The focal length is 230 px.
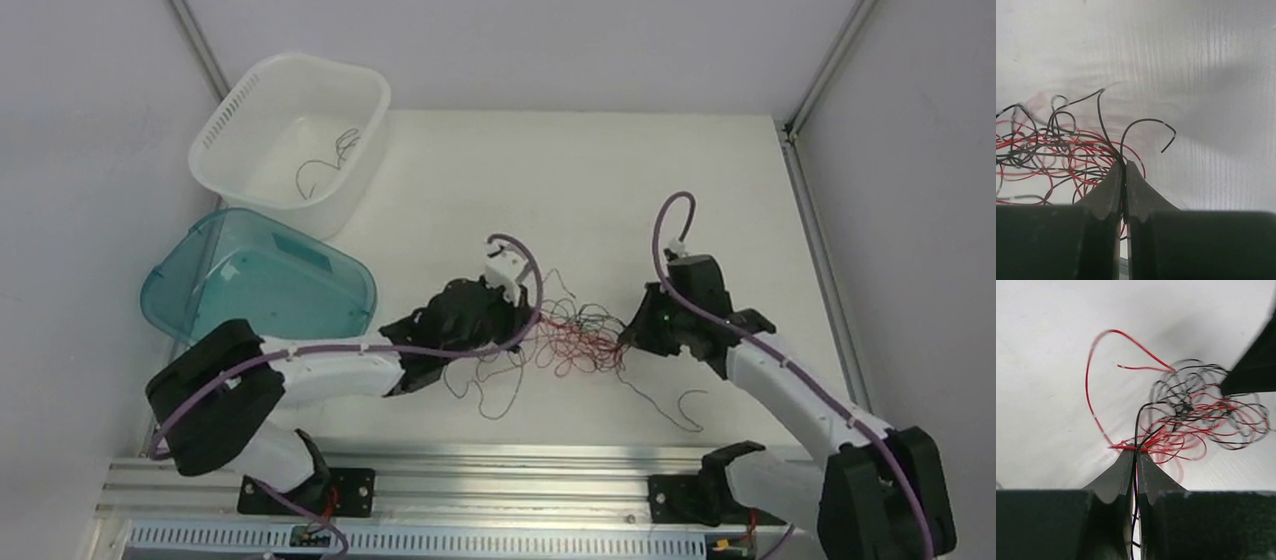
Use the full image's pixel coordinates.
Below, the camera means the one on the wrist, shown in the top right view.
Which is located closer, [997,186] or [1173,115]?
[1173,115]

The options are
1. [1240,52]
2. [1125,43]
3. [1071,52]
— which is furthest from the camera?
[1071,52]

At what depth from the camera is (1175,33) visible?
0.17 m

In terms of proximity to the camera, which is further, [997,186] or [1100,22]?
[997,186]

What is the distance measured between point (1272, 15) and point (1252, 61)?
0.091 ft

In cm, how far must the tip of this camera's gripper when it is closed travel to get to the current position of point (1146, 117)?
6.5

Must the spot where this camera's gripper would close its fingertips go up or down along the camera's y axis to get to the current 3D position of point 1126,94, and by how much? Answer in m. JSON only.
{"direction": "up", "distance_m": 0.057}

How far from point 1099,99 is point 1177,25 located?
9.0 centimetres

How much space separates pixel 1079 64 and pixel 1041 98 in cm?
6.4

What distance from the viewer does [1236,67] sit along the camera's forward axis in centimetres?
16.3

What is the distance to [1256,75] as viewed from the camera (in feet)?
0.53

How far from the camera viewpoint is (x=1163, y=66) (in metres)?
0.18

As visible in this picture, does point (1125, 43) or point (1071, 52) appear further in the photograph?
point (1071, 52)

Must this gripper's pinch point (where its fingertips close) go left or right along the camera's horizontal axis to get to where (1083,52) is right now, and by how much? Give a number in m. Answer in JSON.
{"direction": "left", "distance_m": 0.039}

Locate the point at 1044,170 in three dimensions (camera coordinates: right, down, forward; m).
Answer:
(-0.110, 0.036, 0.271)

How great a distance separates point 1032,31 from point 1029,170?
0.16m

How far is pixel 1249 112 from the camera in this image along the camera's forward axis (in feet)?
0.55

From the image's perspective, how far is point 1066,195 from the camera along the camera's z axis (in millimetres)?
270

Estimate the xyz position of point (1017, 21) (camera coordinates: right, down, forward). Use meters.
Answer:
(-0.118, -0.118, 0.222)

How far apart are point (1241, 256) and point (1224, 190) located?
178 millimetres

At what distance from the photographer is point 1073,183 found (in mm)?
259

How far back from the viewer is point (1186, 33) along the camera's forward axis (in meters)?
0.17

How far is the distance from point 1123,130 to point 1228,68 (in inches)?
3.94

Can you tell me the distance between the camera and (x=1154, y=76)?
0.611ft

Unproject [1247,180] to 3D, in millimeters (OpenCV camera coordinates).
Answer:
(89, 32, 185)

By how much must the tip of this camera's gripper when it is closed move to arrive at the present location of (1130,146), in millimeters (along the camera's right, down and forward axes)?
(2, -12, 66)

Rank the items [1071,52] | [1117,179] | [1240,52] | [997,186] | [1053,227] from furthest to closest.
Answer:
[997,186], [1071,52], [1240,52], [1117,179], [1053,227]
